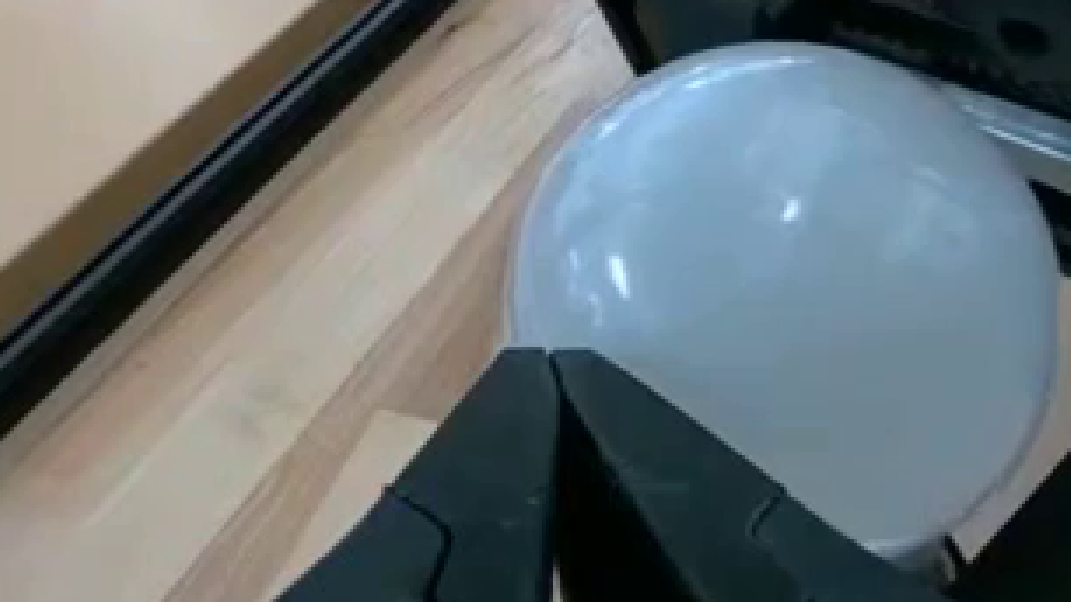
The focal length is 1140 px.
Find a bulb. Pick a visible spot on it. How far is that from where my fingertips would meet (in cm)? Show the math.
Where the fingertips would meet: pixel (552, 398), depth ≈ 11.0 cm
Bulb: pixel (782, 243), depth ≈ 12.3 cm
Forward = object depth - fingertip depth = 12.3 - 11.0 = 1.3 cm
Right of the fingertips ≈ 2.6 cm
Down from the fingertips ≈ -1.4 cm
Straight-line distance = sqrt(forward^2 + right^2 + down^2) = sqrt(1.3^2 + 2.6^2 + (-1.4)^2) = 3.2 cm
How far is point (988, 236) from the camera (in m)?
0.12
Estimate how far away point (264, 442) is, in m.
0.33
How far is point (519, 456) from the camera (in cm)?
8.0
